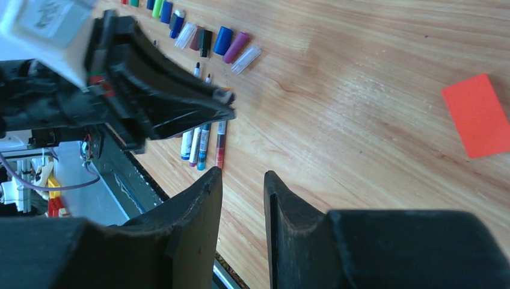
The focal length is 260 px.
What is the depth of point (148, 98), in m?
0.21
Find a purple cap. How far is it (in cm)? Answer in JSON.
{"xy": [241, 39], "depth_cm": 28.9}
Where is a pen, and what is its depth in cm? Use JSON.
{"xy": [201, 155], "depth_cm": 35.7}
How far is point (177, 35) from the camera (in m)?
0.38
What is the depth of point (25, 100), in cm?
18.8
